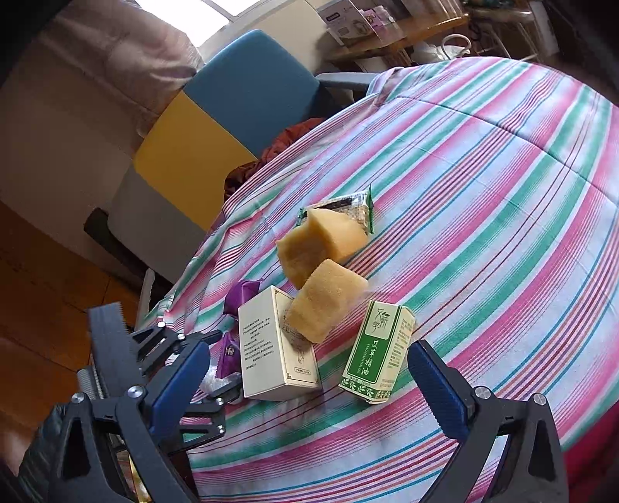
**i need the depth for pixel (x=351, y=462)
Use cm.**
14.2

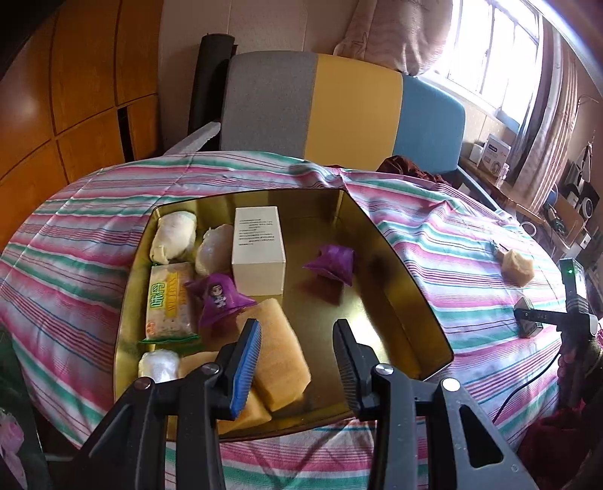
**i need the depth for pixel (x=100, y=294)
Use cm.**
21.4

